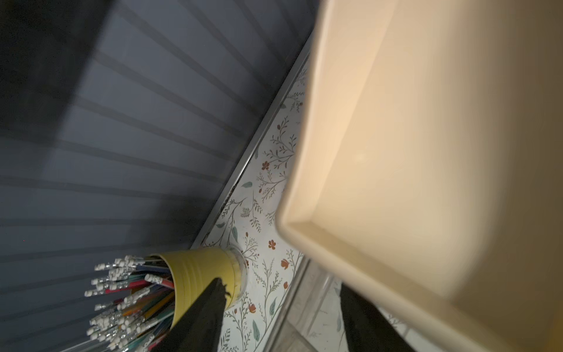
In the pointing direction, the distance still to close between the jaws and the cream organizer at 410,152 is 12 mm.
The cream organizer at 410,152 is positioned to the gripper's right.
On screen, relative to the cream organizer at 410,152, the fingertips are lower.
